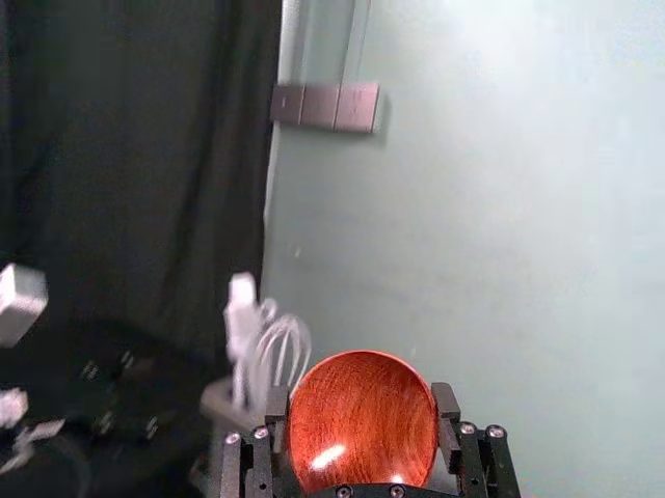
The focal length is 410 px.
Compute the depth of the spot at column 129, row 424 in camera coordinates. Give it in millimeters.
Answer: 393 mm
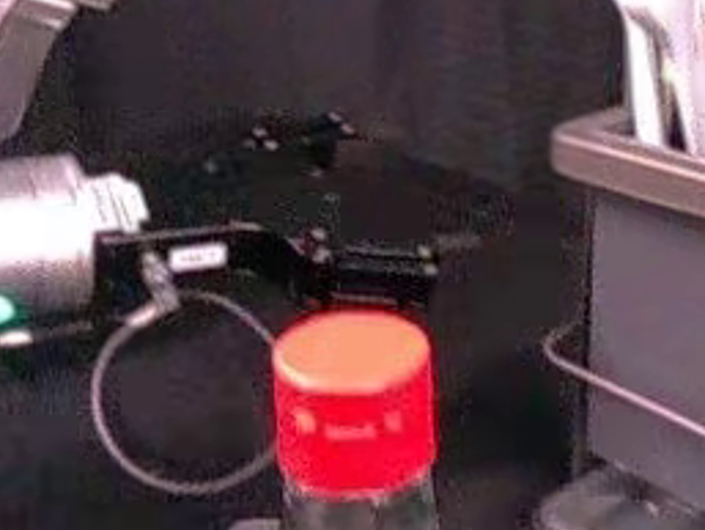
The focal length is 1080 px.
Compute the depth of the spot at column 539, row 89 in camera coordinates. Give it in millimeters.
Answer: 997 mm
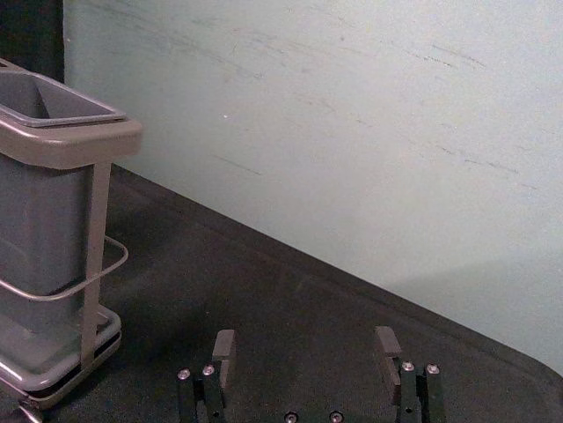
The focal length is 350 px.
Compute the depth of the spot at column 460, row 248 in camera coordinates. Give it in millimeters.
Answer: 670 mm
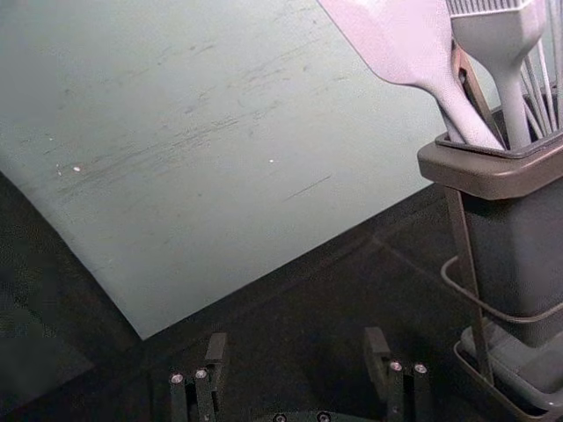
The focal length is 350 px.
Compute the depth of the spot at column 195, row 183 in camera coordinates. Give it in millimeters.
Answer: 669 mm
